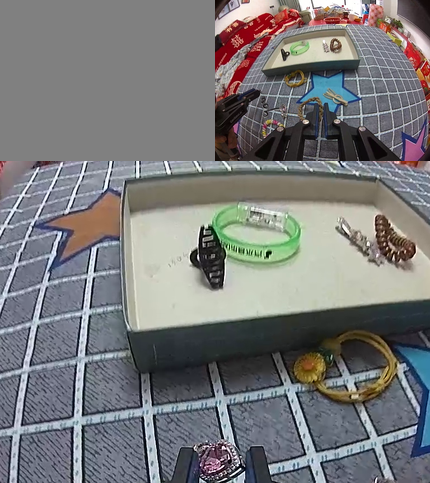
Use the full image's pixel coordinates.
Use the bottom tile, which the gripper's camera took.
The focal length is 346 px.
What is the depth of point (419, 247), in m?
0.303
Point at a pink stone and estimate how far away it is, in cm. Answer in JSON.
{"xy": [219, 461], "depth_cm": 13.3}
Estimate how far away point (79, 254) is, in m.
0.268
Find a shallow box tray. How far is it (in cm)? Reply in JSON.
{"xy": [275, 333], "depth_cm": 19.1}
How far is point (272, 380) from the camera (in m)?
0.196
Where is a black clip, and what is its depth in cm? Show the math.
Position in the image: (211, 258)
Edges: (197, 237), (223, 284)
Apparent size = √((223 − 197)² + (284 − 237)²) = 54 px
True size ≈ 3.8 cm
Distance = focal length × true size ÷ apparent size = 346 × 3.8 ÷ 54 = 24.3 cm
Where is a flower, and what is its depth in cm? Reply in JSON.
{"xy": [353, 367], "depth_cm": 20.5}
